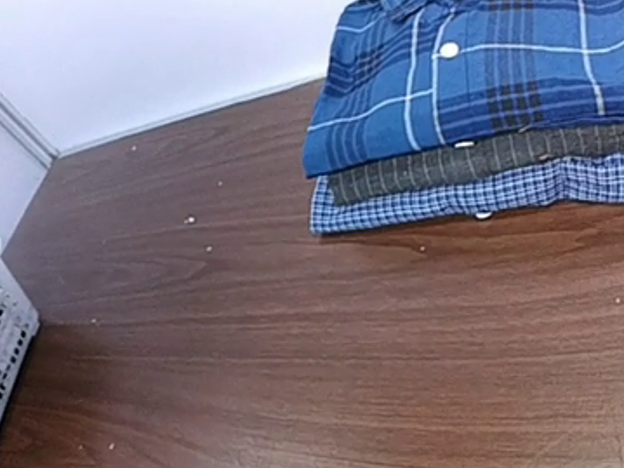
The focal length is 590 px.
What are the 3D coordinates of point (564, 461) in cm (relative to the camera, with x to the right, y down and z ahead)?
(14.0, 12.5, 29.0)

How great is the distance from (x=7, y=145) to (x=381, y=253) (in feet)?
2.324

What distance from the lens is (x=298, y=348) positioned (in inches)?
16.81

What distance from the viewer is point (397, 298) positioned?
413 mm

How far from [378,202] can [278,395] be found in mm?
160

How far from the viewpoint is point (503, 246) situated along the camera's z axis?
39.6 centimetres

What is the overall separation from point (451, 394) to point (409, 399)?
1.07 inches

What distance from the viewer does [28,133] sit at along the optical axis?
0.873 m

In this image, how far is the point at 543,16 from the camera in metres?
0.380

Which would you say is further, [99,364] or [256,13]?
[256,13]

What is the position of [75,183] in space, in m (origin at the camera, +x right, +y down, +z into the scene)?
(-0.326, -0.070, 0.769)

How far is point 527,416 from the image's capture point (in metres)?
0.318

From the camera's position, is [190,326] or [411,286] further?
[190,326]

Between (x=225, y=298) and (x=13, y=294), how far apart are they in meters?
0.244

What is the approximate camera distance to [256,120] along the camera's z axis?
2.091 ft

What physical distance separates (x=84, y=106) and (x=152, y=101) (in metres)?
0.122

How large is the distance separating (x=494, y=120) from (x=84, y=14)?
1.773ft

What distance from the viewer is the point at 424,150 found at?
0.391 m

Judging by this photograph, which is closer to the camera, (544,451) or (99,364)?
(544,451)

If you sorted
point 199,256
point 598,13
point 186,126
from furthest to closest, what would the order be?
1. point 186,126
2. point 199,256
3. point 598,13

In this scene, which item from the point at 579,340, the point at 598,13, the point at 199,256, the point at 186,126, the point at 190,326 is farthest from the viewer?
the point at 186,126

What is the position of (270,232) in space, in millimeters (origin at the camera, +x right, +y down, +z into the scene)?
(-37, -2, 519)

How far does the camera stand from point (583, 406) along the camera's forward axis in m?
0.304
